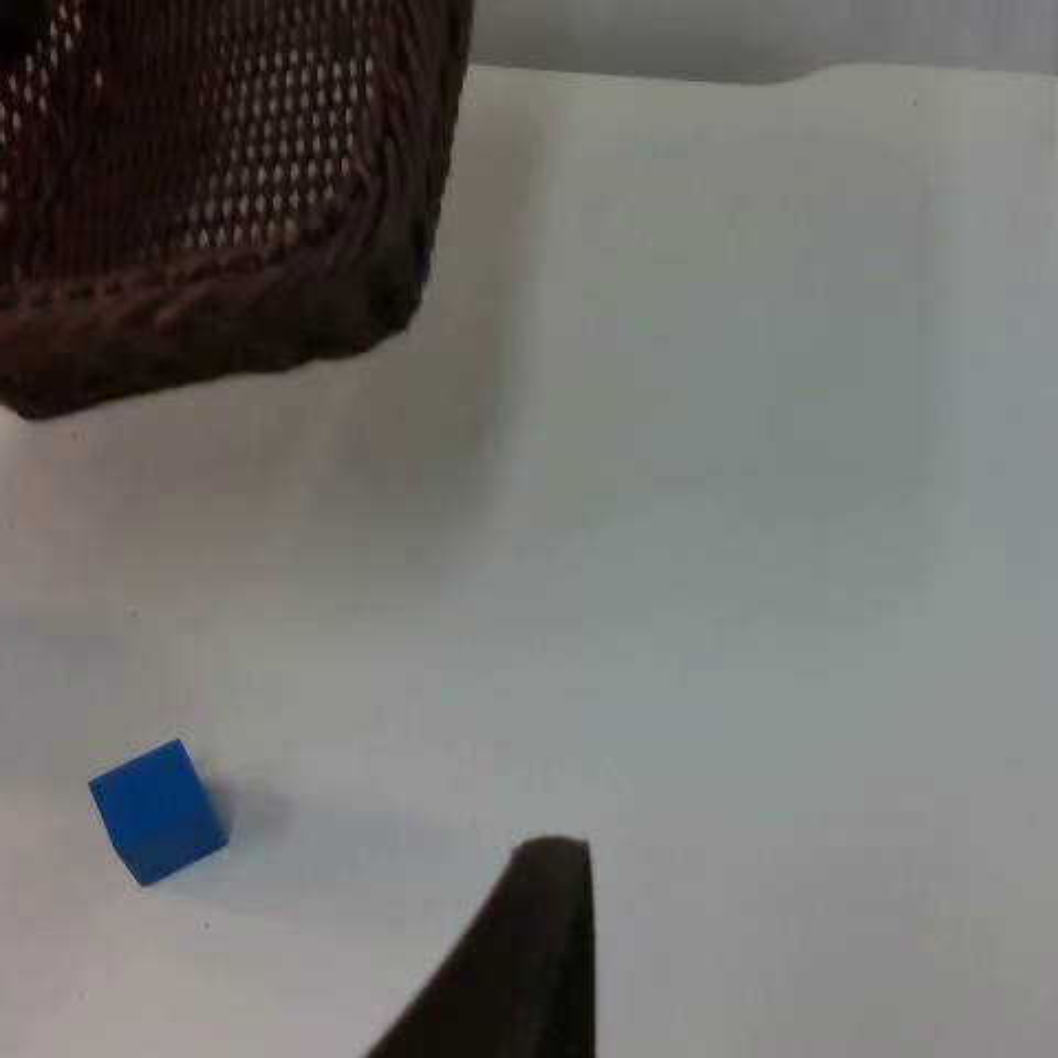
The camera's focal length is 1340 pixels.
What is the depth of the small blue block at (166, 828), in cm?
42.8
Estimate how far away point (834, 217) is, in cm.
64.3
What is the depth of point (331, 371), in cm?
57.7
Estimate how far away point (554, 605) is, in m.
0.492
